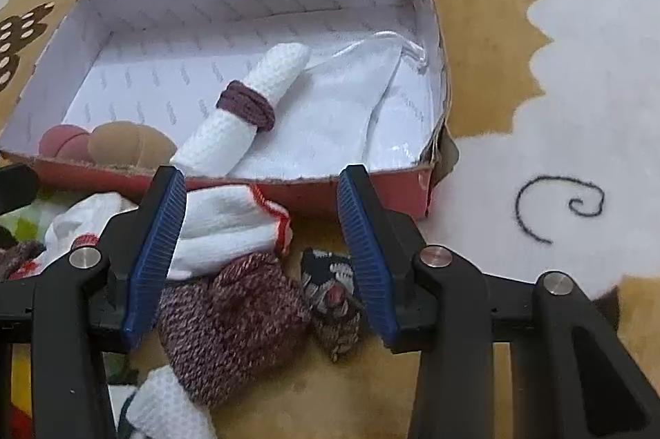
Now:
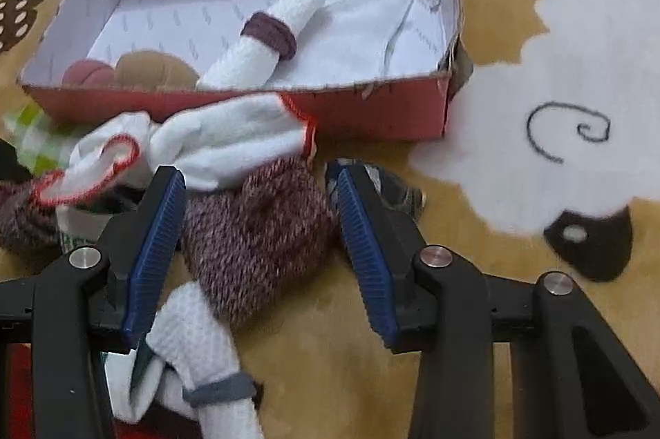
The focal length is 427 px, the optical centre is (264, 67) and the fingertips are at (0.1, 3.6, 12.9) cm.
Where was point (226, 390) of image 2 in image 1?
out of view
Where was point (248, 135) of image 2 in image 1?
[219, 228]
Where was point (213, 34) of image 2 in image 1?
[192, 97]
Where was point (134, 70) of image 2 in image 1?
[108, 145]
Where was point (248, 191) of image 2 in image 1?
[218, 290]
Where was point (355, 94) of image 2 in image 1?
[331, 185]
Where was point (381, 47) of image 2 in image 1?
[365, 117]
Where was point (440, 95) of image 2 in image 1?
[422, 188]
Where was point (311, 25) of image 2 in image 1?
[291, 91]
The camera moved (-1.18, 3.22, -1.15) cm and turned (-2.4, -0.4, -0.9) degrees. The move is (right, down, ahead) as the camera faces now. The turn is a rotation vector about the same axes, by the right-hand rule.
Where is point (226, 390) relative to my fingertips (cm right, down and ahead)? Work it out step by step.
Same point in image 1: out of view, so can't triangulate
Depth by eye ≈ 13.8 cm
Right of the camera ≈ -1.6 cm
Down from the camera ≈ 13.3 cm
Offset = (right, down, depth) − fingertips = (-1.6, 13.3, 13.8) − (0.1, 3.6, 12.9) = (-1.7, 9.7, 0.9) cm
Between the fingers? no
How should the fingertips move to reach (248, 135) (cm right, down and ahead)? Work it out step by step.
Same point in image 1: (219, 228)
Lens distortion: too large to triangulate
Depth by eye ≈ 19.2 cm
Right of the camera = (x − centre x) × depth ÷ focal length = (248 − 264) × 19.2 ÷ 427 = -0.7 cm
Down from the camera = (y − centre y) × depth ÷ focal length = (135 − 67) × 19.2 ÷ 427 = 3.1 cm
Offset = (right, down, depth) − fingertips = (-0.7, 3.1, 19.2) − (0.1, 3.6, 12.9) = (-0.8, -0.5, 6.3) cm
Between the fingers? no
